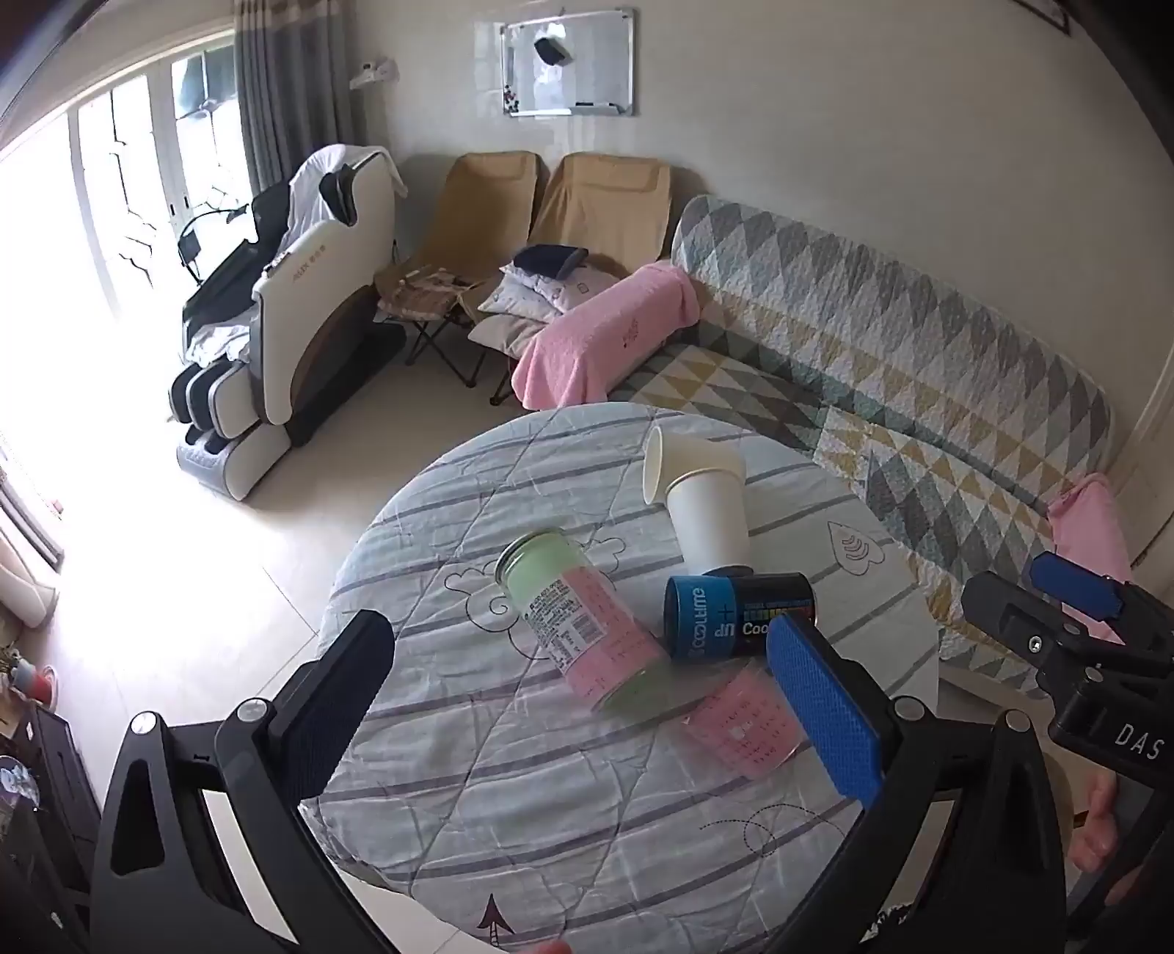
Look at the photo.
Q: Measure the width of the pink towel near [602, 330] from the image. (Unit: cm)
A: 21.2
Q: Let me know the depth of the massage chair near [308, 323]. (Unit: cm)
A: 133.0
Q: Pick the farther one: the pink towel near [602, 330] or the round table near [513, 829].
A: pink towel
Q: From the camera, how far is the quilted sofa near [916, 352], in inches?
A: 37.0
